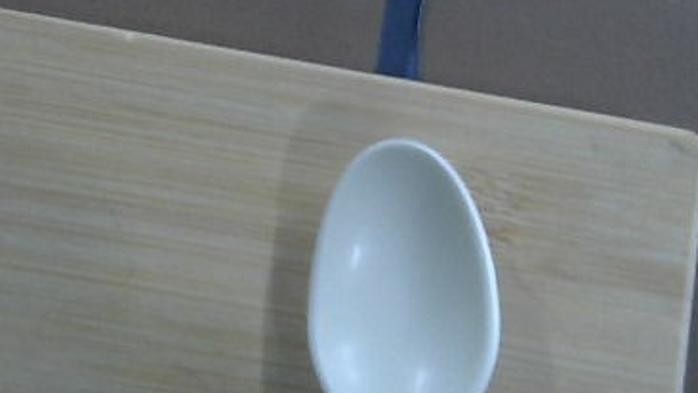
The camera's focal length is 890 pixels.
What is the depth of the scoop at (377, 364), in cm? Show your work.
Physical size ~ 3.2 cm
Edge pixels: (313, 364), (494, 364)
Size in the image = 494 - 313 = 181 px
Depth = focal length * physical size / size in the image = 890 * 3.2 / 181 = 15.7 cm
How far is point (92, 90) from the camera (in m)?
0.180
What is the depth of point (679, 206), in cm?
18.0
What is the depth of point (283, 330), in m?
0.172
